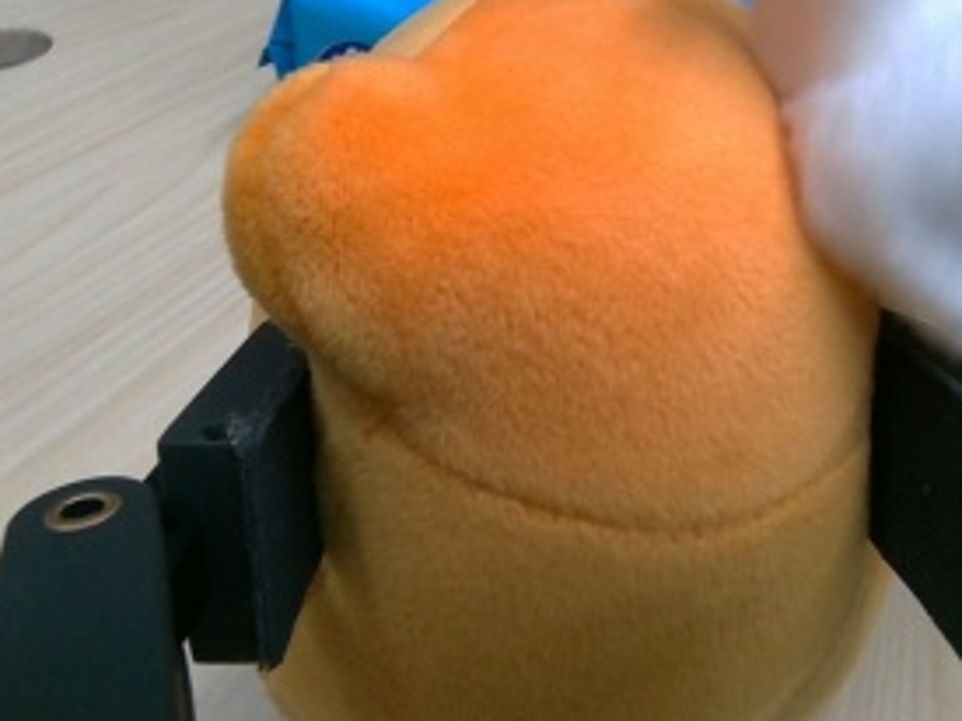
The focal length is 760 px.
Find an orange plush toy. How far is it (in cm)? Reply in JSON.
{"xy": [578, 327], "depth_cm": 6.5}
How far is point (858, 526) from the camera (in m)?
0.08
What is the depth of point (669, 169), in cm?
6.7
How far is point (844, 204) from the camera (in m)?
0.07
